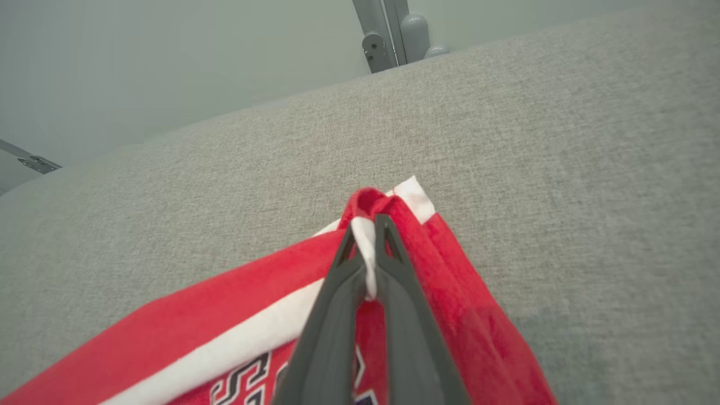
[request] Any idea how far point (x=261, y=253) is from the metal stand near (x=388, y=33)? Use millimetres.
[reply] 416mm.
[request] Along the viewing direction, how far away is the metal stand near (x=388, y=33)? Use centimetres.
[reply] 43cm.
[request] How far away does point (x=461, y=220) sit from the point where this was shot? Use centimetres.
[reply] 13cm.
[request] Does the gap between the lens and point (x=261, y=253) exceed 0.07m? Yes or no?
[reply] Yes.
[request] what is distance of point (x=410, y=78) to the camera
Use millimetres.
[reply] 194mm.
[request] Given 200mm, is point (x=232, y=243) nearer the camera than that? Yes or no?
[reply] Yes.
